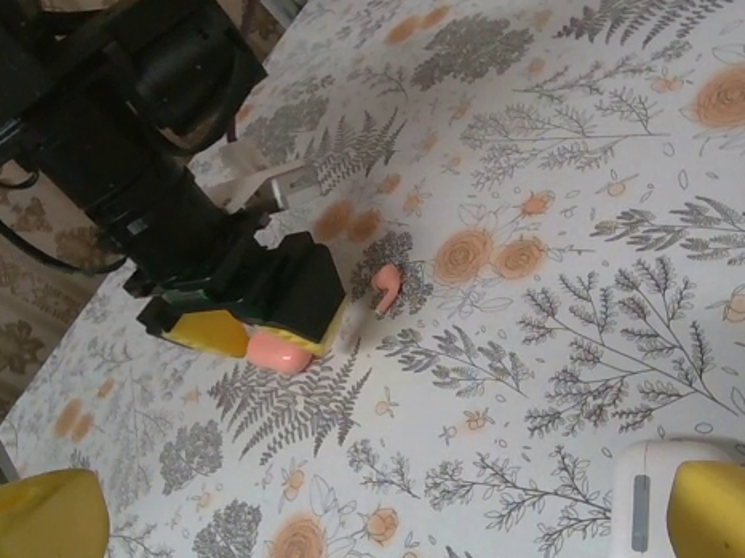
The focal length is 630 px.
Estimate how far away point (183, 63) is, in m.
0.30
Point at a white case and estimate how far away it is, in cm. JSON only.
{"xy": [643, 522], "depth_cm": 22.0}
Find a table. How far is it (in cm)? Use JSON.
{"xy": [617, 402], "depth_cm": 27.4}
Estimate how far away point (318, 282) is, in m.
0.36
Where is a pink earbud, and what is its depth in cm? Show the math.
Pixel: (386, 288)
Edges: (384, 266), (390, 307)
Size in pixels = sqrt((390 - 384)^2 + (307 - 266)^2) = 41 px
Actual size ≈ 2.7 cm
Distance from the camera = focal length * actual size / size in pixels = 630 * 2.7 / 41 = 41.5 cm
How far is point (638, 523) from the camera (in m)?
0.22
